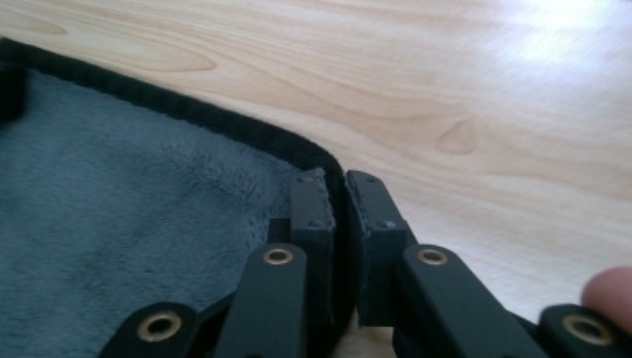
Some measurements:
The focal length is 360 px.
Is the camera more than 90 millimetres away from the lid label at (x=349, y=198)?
I don't see any lid label in this image.
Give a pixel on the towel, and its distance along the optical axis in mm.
(x=122, y=211), 110 millimetres
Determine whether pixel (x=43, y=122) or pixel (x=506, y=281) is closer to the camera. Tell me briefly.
pixel (x=506, y=281)
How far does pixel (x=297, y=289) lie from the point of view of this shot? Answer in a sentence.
It's about 60 millimetres away.
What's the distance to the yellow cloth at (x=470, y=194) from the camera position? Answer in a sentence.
I don't see any yellow cloth in this image.
